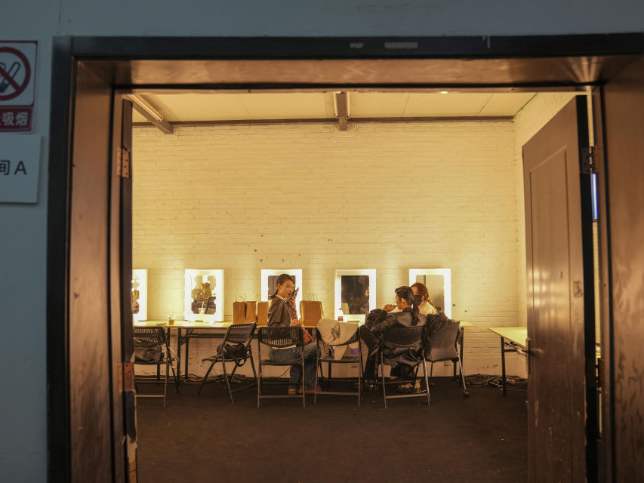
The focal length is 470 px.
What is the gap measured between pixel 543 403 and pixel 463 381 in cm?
338

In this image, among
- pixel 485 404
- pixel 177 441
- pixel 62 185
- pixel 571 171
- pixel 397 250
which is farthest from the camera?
pixel 397 250

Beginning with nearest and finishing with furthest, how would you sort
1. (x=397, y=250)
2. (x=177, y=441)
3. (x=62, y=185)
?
(x=62, y=185) → (x=177, y=441) → (x=397, y=250)

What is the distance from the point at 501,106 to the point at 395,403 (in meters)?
4.14

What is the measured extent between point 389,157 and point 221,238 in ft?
8.94

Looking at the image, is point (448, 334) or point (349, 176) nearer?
point (448, 334)

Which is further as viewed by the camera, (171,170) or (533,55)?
(171,170)

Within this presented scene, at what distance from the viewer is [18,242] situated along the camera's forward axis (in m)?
1.64

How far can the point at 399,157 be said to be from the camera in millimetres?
6820

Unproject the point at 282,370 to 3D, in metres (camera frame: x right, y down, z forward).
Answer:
(-0.55, 1.82, 6.69)

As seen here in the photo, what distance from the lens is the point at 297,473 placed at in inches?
136

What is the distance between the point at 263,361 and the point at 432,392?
6.98ft

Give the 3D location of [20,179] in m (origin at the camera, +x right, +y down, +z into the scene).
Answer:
(-1.03, -0.21, 1.64)

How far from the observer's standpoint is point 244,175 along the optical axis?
6.94 metres

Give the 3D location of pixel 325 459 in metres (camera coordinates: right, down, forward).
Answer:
(0.02, 1.72, 3.74)

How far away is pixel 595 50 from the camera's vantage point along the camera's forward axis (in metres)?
1.63

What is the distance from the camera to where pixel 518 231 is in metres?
6.63

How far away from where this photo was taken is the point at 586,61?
1690 millimetres

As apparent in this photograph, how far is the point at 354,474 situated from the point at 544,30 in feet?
10.1

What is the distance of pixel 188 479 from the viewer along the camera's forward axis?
3380 mm

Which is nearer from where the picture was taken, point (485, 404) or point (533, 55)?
point (533, 55)

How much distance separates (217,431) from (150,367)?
2883 millimetres

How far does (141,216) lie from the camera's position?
7.10 metres
